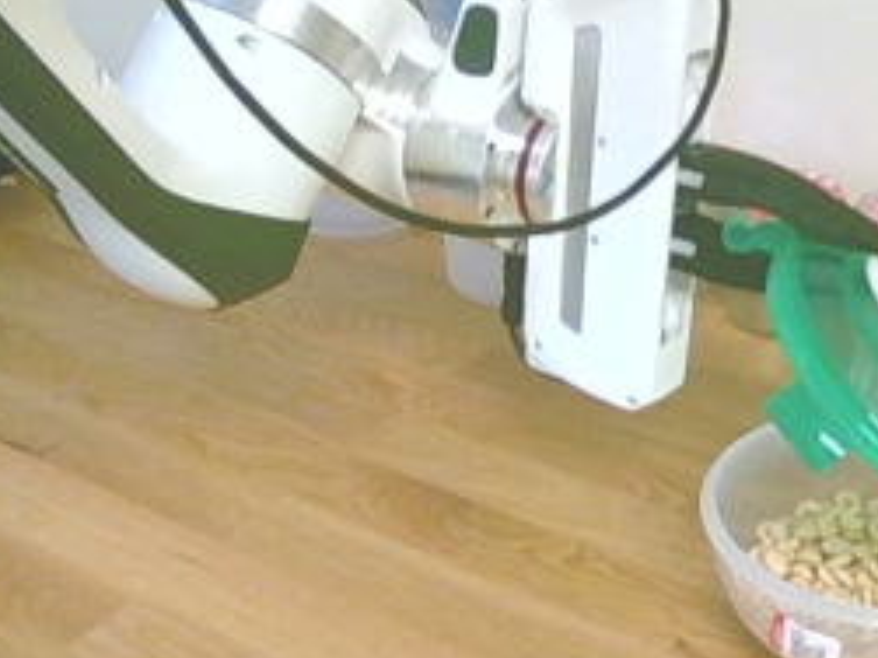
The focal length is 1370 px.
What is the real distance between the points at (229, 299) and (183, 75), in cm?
9.3
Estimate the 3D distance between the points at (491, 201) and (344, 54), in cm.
9.0
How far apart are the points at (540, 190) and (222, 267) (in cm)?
14.4
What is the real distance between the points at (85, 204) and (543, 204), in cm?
19.5
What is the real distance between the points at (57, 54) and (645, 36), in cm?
22.7
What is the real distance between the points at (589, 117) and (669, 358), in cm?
12.1
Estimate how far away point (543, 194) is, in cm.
61.7
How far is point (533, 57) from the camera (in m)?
0.588
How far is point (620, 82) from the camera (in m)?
0.577
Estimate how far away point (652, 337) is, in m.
0.620
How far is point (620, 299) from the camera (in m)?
0.616
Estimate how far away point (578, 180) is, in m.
0.609
